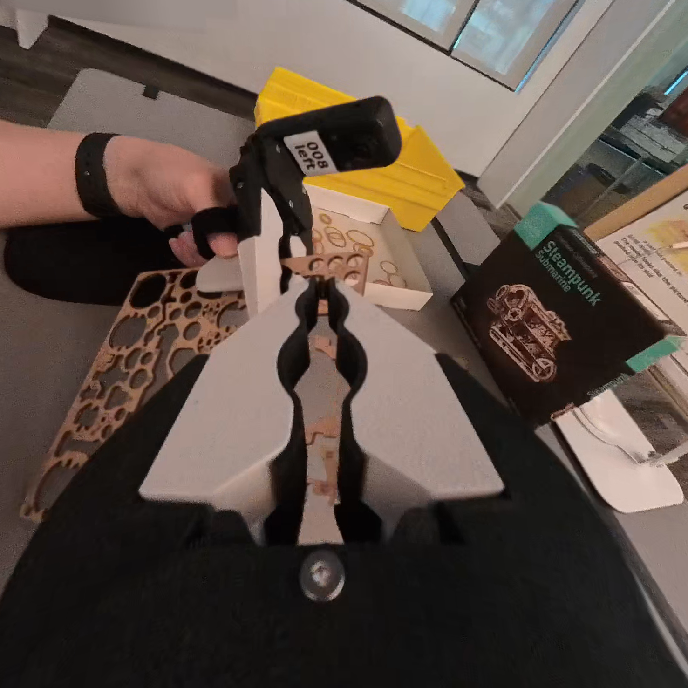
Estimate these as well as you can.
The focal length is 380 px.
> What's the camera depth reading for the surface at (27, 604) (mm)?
52 mm
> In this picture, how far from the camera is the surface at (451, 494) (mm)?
67 mm
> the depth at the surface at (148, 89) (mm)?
536 mm
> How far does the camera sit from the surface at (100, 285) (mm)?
295 mm
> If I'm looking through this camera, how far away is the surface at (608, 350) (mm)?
362 mm
